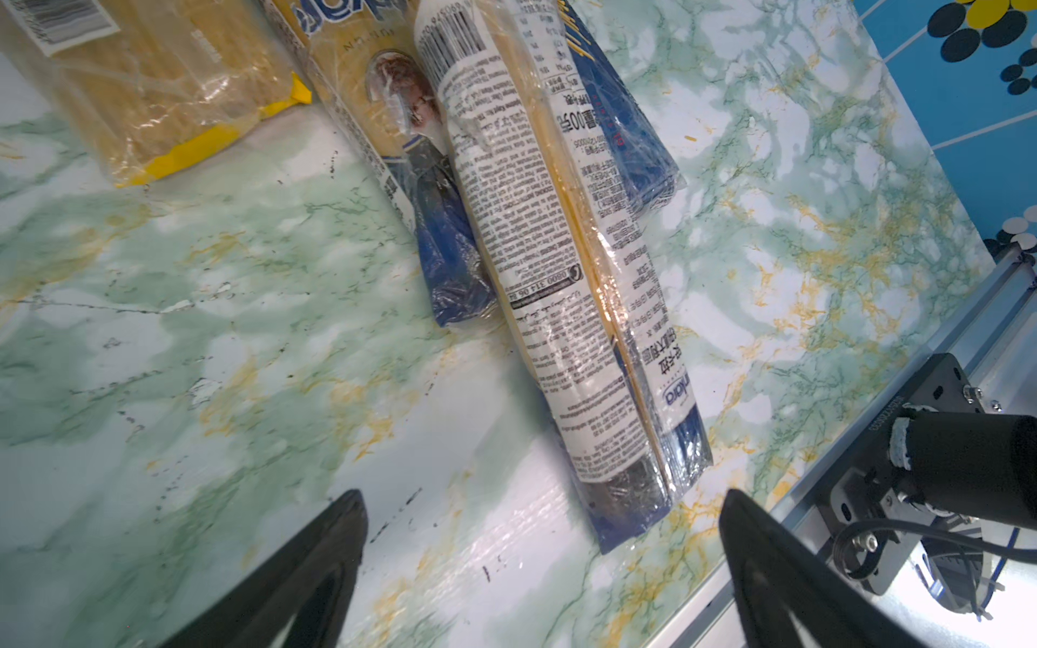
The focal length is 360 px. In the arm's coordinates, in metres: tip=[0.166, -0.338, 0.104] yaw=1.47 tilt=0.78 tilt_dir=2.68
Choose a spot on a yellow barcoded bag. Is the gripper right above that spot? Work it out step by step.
Yellow barcoded bag: pixel (163, 77)
Going straight down, the gripper lands at: (474, 458)
Gap right in the picture ≈ -0.132 m
Gap up in the picture ≈ 0.137 m
Picture right, in the arm's axes = (cos(yaw), sin(yaw)) = (cos(1.47), sin(1.47)) = (0.101, 0.995)
Picture up, in the arm's axes = (-sin(yaw), cos(yaw)) = (-0.995, 0.101)
Move = gap right × picture right + gap up × picture up = -0.132 × (0.101, 0.995) + 0.137 × (-0.995, 0.101) = (-0.150, -0.118) m
Goal = tip + move = (0.166, -0.338) + (-0.150, -0.118) = (0.016, -0.456) m
Distance to move = √((-0.150)² + (-0.118)²) = 0.191 m
Lined up (within 0.02 m)? 0.191 ≥ 0.02, so no
